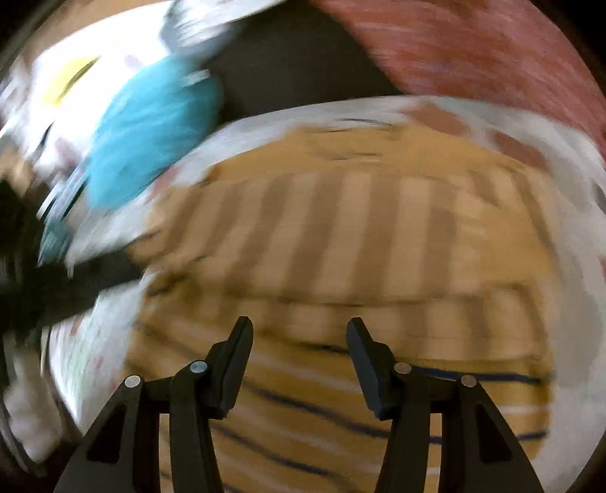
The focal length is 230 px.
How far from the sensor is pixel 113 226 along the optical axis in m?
0.389

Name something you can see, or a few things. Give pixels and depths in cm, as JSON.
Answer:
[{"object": "turquoise cloth", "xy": [151, 125], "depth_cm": 31.5}]

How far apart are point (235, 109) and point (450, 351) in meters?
0.533

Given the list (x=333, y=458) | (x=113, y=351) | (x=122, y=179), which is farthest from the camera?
(x=122, y=179)

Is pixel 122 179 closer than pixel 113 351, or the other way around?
pixel 113 351

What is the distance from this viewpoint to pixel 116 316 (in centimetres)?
24.6

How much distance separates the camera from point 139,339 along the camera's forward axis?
0.178m

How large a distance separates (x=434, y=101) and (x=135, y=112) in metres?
0.526

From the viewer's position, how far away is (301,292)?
15.3cm

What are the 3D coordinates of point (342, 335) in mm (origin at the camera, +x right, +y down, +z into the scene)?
(25, 44, 132)

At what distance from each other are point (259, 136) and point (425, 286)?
1.074ft

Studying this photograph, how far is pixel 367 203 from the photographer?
0.167 meters

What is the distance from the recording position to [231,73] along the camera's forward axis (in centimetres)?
34.5

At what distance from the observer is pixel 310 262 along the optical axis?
16.1 centimetres

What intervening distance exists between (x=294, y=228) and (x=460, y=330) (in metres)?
0.139

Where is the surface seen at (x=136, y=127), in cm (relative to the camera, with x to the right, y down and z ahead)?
(-31.1, -25.4, 31.0)

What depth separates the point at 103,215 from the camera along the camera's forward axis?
43.7cm

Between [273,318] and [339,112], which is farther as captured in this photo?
[339,112]
